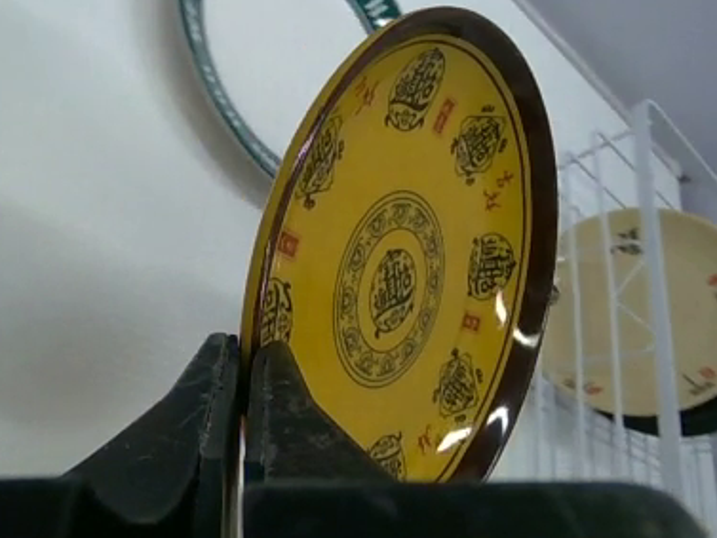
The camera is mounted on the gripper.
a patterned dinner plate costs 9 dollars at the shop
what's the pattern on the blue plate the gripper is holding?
the held plate is yellow, not blue; it has black designs and red marks

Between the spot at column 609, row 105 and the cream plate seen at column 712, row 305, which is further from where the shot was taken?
the spot at column 609, row 105

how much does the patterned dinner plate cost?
9 dollars

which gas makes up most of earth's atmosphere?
nitrogen

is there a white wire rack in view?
yes, there's a white wire rack on the right.

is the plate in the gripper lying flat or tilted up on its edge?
it's tilted up on its edge, pinched between the jaws.

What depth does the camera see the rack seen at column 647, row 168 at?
50 centimeters

